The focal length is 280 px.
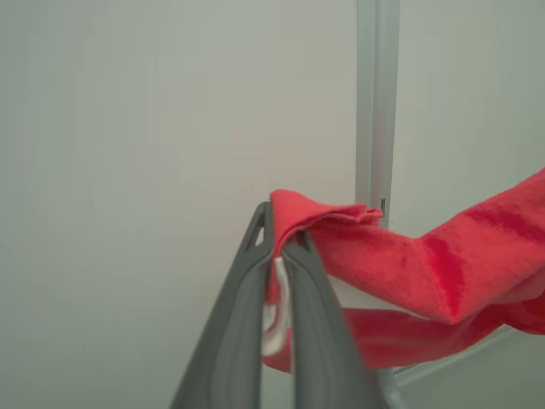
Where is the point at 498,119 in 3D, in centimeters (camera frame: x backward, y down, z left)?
(-47.4, -14.9, -39.5)

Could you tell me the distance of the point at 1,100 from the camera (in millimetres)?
204

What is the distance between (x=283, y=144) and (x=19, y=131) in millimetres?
247

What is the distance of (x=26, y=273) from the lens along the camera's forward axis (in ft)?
0.825

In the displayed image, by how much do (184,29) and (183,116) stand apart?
0.254 ft

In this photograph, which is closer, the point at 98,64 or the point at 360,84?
the point at 98,64

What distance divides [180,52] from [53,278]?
25.0 cm

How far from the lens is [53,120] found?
22.3 centimetres

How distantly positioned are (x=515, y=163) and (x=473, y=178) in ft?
0.418

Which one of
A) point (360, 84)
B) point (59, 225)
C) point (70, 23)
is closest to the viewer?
point (70, 23)

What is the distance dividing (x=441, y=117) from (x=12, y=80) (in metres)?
0.518

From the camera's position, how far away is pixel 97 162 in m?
0.250

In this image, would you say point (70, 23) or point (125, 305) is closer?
point (70, 23)

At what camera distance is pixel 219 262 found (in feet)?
1.086

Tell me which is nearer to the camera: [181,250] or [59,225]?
[59,225]

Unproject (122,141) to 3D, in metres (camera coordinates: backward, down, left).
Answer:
(-0.253, -0.059, 0.140)

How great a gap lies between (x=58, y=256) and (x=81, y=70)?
0.571ft

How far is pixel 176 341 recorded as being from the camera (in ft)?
1.106

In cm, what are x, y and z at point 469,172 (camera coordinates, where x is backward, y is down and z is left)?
(-48.2, -5.5, -34.6)

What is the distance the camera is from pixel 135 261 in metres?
0.291

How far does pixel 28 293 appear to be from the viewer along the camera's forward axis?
0.257 meters

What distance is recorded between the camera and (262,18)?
268 mm

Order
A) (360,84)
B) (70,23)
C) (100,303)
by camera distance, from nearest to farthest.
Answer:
(70,23), (100,303), (360,84)
